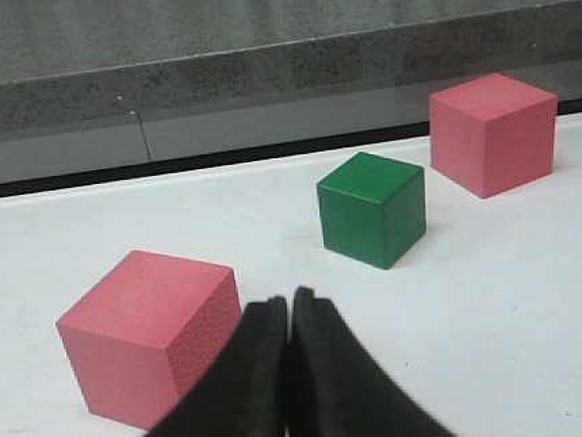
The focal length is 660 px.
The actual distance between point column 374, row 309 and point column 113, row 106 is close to 26.8 cm.
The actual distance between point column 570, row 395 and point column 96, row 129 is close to 38.9 cm.
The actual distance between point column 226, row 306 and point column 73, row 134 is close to 27.0 cm.
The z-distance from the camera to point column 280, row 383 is 10.0 cm.
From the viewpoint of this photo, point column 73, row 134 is 53.0 cm away.
